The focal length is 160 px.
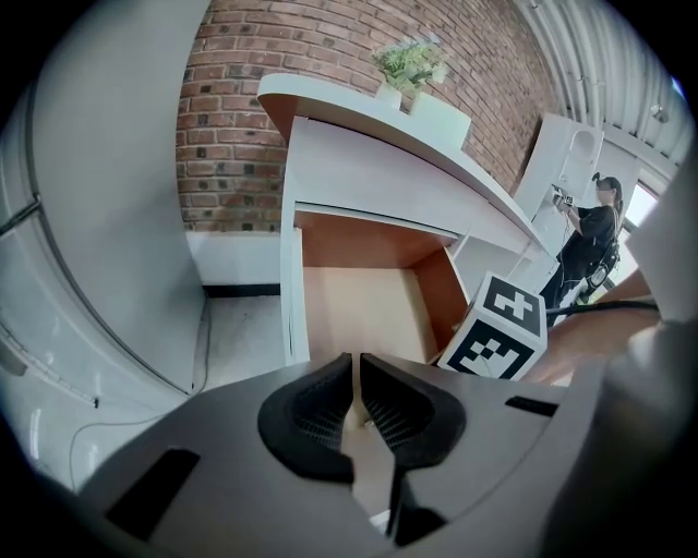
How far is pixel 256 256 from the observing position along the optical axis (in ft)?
2.321

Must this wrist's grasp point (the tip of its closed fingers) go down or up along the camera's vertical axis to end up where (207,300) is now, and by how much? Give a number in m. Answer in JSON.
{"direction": "down", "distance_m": 0.064}

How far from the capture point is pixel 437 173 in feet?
0.558

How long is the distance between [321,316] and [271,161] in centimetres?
59.4

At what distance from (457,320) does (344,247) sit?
0.845ft

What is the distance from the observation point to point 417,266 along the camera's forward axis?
373 millimetres

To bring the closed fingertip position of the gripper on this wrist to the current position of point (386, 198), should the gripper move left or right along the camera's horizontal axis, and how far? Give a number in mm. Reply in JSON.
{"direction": "right", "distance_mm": 36}

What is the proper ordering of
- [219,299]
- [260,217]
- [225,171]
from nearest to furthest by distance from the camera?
1. [225,171]
2. [260,217]
3. [219,299]

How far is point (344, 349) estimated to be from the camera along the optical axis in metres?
0.258

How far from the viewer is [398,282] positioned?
0.352 meters

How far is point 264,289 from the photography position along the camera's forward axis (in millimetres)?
827

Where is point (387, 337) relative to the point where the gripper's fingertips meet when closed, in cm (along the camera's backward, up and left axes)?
(-18.3, -5.8, -6.2)

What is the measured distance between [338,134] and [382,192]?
0.079m

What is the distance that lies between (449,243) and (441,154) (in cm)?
21.6

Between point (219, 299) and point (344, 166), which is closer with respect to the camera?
point (344, 166)

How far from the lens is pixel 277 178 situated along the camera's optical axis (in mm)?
544

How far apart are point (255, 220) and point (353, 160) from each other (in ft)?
2.110

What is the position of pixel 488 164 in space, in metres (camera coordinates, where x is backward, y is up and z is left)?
(-0.789, 0.774, -0.937)

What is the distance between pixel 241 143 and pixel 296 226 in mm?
558

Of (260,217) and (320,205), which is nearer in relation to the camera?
(320,205)

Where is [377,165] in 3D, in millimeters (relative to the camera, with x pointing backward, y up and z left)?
(-149, 116, -29)

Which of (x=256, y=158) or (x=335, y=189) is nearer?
(x=335, y=189)

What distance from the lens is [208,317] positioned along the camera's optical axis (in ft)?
2.122

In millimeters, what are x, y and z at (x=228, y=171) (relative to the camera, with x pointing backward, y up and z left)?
(-459, 387, 443)

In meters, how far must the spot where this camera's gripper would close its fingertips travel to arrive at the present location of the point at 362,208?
0.155

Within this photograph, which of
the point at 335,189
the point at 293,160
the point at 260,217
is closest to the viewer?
the point at 293,160

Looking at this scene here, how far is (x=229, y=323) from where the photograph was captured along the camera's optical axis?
0.677 metres
